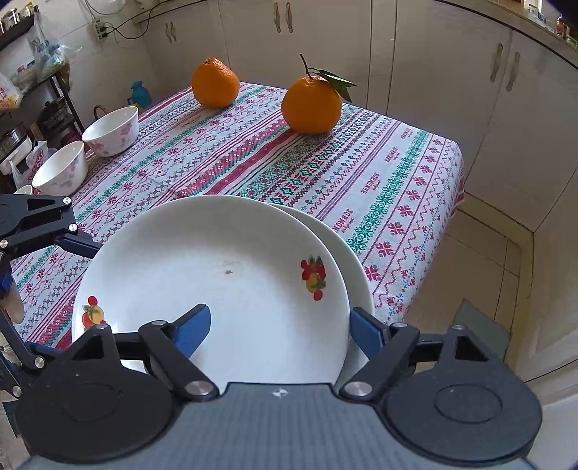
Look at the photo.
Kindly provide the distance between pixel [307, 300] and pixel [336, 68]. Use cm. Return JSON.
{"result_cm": 103.3}
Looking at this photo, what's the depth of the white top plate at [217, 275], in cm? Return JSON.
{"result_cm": 17.9}
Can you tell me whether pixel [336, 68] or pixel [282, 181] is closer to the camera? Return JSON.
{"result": "pixel [282, 181]"}
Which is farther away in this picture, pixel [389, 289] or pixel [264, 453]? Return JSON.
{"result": "pixel [389, 289]"}
